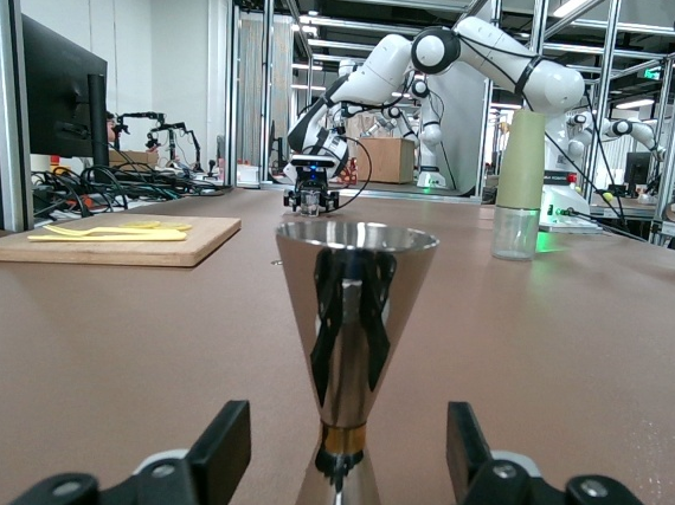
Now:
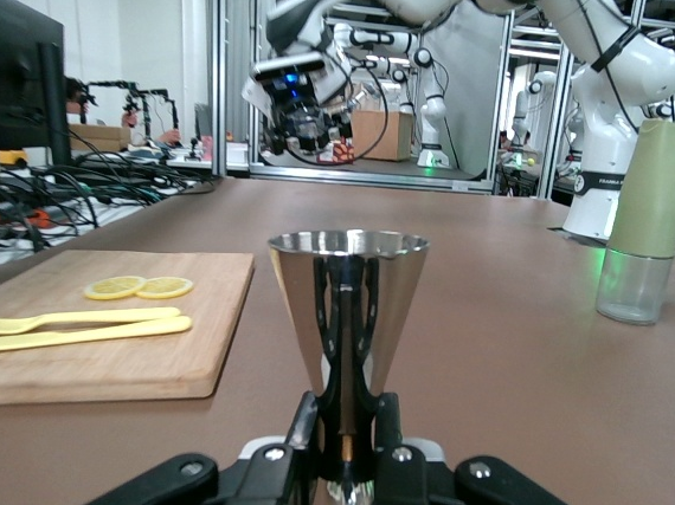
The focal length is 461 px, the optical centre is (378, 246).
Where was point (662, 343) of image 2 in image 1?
[524, 267]
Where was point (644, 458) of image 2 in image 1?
[453, 296]
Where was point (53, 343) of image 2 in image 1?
[100, 239]
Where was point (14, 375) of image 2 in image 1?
[79, 248]
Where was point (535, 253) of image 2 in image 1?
[474, 231]
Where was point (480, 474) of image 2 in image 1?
on the gripper
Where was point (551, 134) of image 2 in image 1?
hidden
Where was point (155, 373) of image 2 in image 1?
[161, 251]
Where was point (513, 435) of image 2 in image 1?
hidden
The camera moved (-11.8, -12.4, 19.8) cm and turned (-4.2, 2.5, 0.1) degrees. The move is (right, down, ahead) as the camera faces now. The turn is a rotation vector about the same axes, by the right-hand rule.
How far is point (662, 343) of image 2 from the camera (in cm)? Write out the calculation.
Match in image 1: (524, 267)
Lens distortion: small
Without the rotation = (524, 267) rotated by (4.2, -2.5, -0.1) degrees = (502, 233)
Shift in x = 502 - 662 = -160 px
Pixels from centre = 502 - 378 = 124 px
Depth = (focal length * move right - pixels from centre * move ahead) / shift = (461 * (-11.8) - 124 * 19.8) / (-160) = (-5439.8 - 2455.2) / (-160) = -7895 / (-160) = 49.3 cm
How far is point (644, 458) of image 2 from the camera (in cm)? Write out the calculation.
Match in image 1: (453, 296)
Lens distortion: small
Without the rotation = (453, 296) rotated by (4.2, -2.5, -0.1) degrees = (432, 262)
Shift in x = 432 - 644 = -212 px
Pixels from centre = 432 - 378 = 54 px
Depth = (focal length * move right - pixels from centre * move ahead) / shift = (461 * (-11.8) - 54 * 19.8) / (-212) = (-5439.8 - 1069.2) / (-212) = -6509 / (-212) = 30.7 cm
